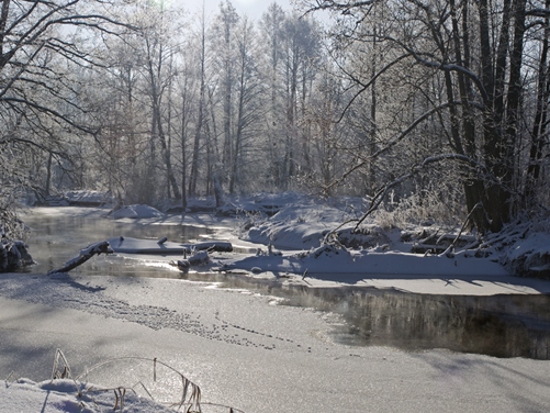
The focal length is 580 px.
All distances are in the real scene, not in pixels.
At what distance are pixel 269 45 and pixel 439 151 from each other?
2867 centimetres

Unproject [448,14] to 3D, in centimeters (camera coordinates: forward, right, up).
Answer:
(1152, 334, 371)

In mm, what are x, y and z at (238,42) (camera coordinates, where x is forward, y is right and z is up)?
(36725, -2338, 10385)

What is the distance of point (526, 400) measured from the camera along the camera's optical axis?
14.8 feet

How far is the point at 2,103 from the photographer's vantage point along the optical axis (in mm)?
11975

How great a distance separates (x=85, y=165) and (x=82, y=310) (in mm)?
5738

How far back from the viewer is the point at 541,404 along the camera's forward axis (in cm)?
443

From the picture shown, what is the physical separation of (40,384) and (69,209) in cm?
3288

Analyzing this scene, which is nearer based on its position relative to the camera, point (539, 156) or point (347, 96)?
point (539, 156)

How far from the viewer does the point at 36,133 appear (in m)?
11.8

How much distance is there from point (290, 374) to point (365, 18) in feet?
28.7

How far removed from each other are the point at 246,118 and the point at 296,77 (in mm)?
4824

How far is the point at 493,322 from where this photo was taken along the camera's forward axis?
7.44m

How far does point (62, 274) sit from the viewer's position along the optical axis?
10076mm

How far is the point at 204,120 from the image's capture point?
1412 inches

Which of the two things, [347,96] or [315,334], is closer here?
[315,334]

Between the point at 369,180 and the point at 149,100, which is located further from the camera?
the point at 149,100

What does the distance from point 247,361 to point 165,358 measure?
0.75 metres

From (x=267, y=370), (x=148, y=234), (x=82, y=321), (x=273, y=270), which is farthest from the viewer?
(x=148, y=234)

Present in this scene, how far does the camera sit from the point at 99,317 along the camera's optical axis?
6.75m

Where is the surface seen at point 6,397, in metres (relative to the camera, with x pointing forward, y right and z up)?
(2.83, -1.36, -0.96)

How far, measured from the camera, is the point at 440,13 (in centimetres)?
1206

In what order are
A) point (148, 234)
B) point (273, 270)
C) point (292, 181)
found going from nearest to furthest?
point (273, 270), point (148, 234), point (292, 181)
